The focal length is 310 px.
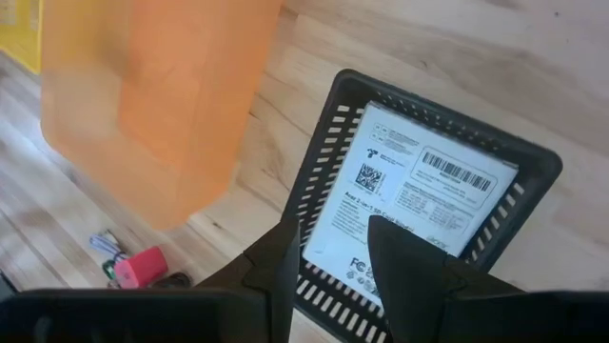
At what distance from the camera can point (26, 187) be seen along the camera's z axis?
1.580 feet

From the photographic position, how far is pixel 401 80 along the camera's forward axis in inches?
8.15

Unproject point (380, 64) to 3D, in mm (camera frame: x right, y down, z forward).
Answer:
(50, -75, 211)

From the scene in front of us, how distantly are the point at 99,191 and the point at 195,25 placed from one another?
0.830 ft

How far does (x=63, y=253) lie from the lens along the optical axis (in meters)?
0.466

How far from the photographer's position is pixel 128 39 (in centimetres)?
31.7

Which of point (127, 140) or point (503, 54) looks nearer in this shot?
point (503, 54)

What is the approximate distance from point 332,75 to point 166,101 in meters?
0.179

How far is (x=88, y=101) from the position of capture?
347mm

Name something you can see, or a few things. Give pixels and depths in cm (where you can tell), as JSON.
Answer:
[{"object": "white printed card", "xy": [413, 194], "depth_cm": 18.2}, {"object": "black mesh basket", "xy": [327, 163]}]

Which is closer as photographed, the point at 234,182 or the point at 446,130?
the point at 446,130

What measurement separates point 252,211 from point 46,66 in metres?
0.247

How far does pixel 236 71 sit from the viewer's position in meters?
0.223

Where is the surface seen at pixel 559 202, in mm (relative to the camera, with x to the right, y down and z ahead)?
(147, 16, 179)

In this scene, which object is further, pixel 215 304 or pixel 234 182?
pixel 234 182

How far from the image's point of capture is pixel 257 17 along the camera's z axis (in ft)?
0.719

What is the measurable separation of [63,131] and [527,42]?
0.395 metres

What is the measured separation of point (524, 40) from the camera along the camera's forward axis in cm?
17.4
